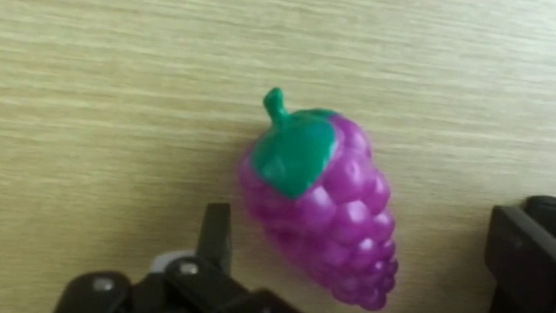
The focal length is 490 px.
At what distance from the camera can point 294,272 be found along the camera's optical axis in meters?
0.18

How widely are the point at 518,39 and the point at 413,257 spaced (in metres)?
0.09

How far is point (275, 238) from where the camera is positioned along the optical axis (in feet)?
0.50

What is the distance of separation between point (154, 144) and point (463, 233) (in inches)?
4.91

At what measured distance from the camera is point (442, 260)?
194 millimetres

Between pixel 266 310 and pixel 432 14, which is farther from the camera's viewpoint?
pixel 432 14

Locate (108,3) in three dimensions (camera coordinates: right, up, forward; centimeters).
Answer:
(-5.7, 5.1, 16.4)

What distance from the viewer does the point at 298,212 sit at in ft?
0.46

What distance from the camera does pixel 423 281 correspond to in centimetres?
19.4

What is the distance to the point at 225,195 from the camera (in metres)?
0.18

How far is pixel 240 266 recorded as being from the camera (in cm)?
18.0

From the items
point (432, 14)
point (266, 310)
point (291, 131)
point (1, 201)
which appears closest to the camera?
point (266, 310)

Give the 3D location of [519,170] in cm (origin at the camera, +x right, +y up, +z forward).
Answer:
(9.7, -0.6, 19.6)

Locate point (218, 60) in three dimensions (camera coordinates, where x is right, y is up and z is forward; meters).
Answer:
(-0.021, 0.034, 0.172)

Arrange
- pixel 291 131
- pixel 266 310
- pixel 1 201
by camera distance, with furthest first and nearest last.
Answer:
pixel 1 201, pixel 291 131, pixel 266 310

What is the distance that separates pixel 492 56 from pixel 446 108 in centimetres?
2.7

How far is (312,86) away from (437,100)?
49mm

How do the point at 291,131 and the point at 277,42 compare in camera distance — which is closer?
the point at 291,131

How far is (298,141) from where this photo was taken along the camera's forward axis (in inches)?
5.51

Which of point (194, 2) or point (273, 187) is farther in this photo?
point (194, 2)

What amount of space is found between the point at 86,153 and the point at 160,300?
0.250ft

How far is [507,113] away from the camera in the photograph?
193 millimetres
